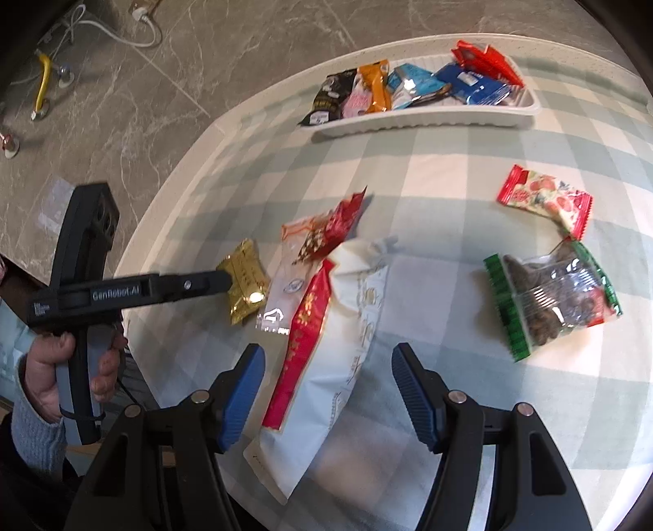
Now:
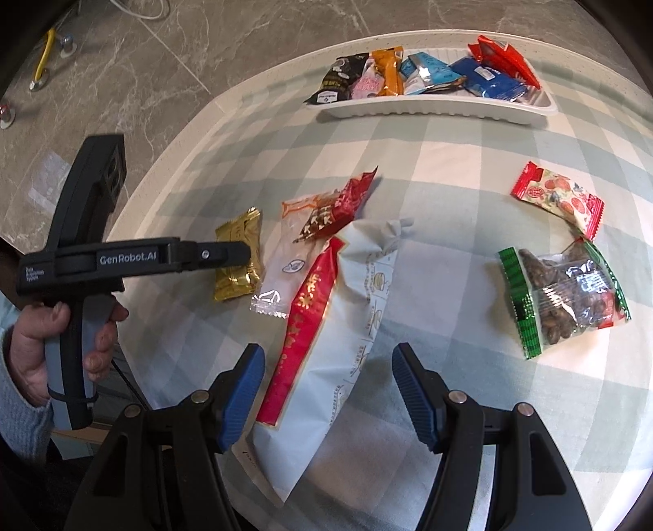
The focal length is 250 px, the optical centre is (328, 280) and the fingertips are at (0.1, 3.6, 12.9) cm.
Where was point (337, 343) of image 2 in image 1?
[333, 354]
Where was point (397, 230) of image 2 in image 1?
[382, 248]
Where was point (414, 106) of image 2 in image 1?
[401, 120]
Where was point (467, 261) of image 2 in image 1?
[455, 270]
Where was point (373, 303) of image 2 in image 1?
[365, 316]
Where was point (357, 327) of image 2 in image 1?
[351, 339]
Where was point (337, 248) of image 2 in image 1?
[329, 269]
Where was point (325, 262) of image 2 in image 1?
[320, 282]
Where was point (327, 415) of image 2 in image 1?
[326, 419]
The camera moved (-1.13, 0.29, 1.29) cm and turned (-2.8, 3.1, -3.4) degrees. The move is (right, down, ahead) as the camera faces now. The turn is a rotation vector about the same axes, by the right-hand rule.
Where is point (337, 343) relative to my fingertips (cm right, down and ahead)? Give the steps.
In image 1: (333, 354)
Lens distortion: small
Corrected for the turn = (333, 354) rotated by (2.8, -3.1, 3.4) degrees = (316, 341)
Parallax in x = 316 - 337 = -21 px
Pixels from centre = 316 - 328 = -12 px
Depth = (focal length · move right - pixels from centre · move ahead) / parallax = (250 · (-1.13) - (-12) · 1.29) / (-21) = (-282.5 - (-15.48)) / (-21) = -267.02 / (-21) = 12.7 cm
Right of the camera = (x - centre x) · depth / focal length = (337 - 328) · 12.7 / 250 = 0.5 cm
Down from the camera = (y - centre y) · depth / focal length = (343 - 280) · 12.7 / 250 = 3.2 cm
From the fingertips = (right, down, depth) - fingertips = (0.5, 3.2, 12.7) - (0.1, 3.6, 12.9) = (0.4, -0.4, -0.2) cm
Would the fingertips close on that exact spot? yes
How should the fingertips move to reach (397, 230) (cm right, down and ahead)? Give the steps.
In image 1: (382, 248)
Lens distortion: small
Corrected for the turn = (382, 248) rotated by (2.8, -3.1, 3.4) degrees = (370, 239)
Parallax in x = 370 - 397 = -27 px
Pixels from centre = 370 - 328 = 42 px
Depth = (focal length · move right - pixels from centre · move ahead) / parallax = (250 · (-1.13) - 42 · 1.29) / (-27) = (-282.5 - 54.18) / (-27) = -336.68 / (-27) = 12.5 cm
Right of the camera ≈ 3.6 cm
Down from the camera ≈ -2.6 cm
From the fingertips = (right, down, depth) - fingertips = (3.6, -2.6, 12.5) - (0.1, 3.6, 12.9) = (3.5, -6.2, -0.4) cm
Would the fingertips close on that exact spot? no
